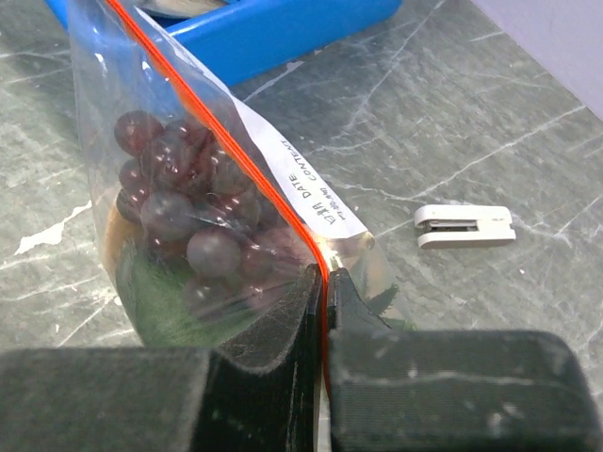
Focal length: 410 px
Q: closest to cam between the zipper @ (218, 127) and the small white clip @ (464, 226)?
A: zipper
Q: Estimate how far from the lens the point at (574, 183) is. Answer in cm. Digits only.
A: 47
Q: the point at (447, 274) vs the point at (444, 64), which is further away
A: point at (444, 64)
Q: How far is the point at (12, 382) from me, looking through this camera? Answer in cm. Digits only.
A: 4
